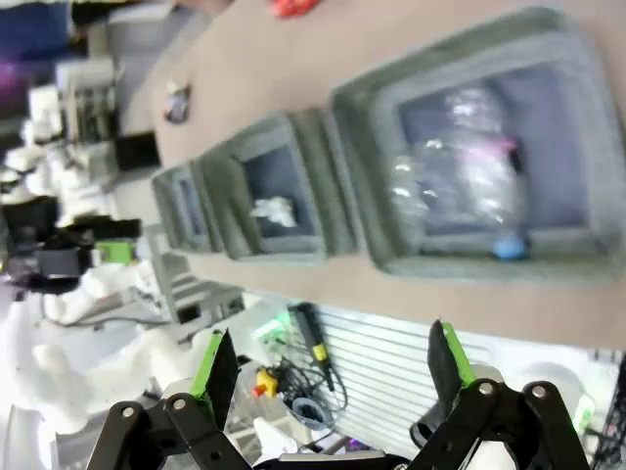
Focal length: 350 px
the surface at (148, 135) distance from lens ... 87.6 inches.
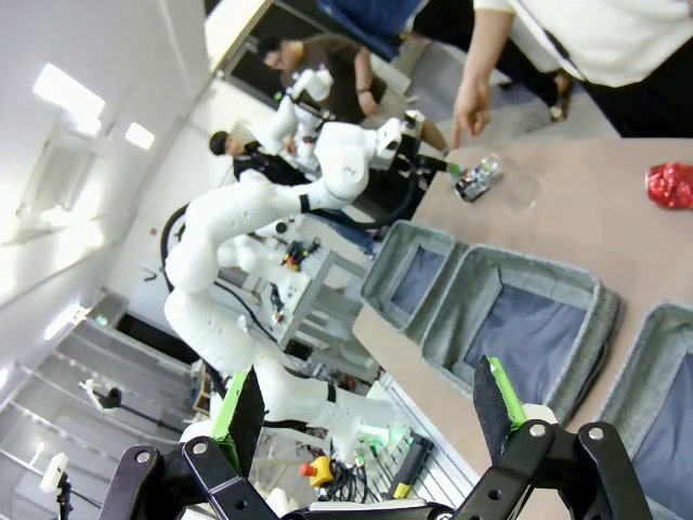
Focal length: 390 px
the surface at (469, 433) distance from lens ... 22.8 inches.
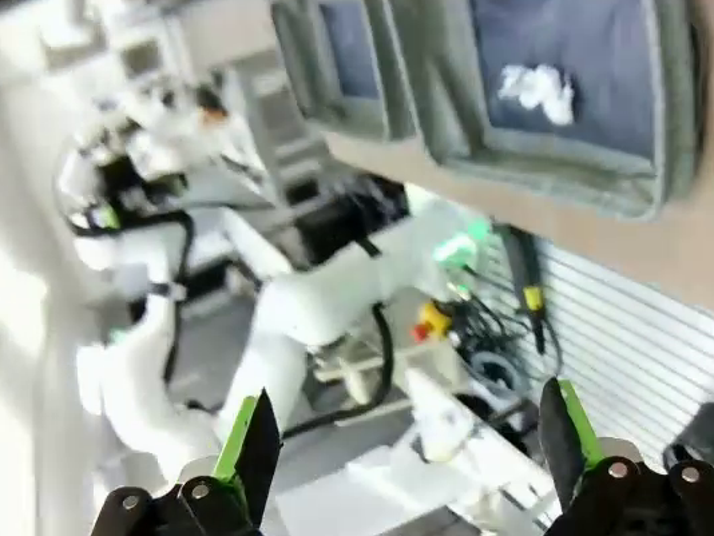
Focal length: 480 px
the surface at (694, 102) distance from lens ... 10.9 inches.
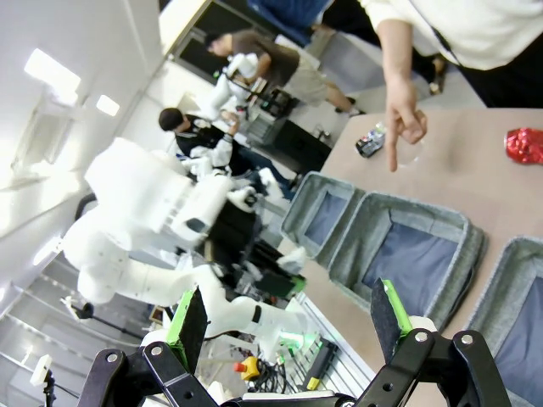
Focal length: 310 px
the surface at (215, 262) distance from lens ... 15.2 inches.
